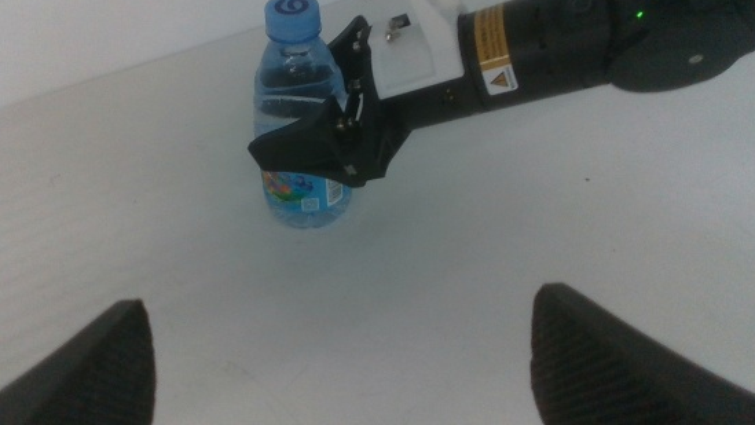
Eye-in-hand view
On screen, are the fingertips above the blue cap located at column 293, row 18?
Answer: no
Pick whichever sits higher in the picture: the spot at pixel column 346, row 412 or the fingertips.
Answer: the fingertips
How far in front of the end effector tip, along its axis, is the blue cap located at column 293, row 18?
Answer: around 25.8 centimeters
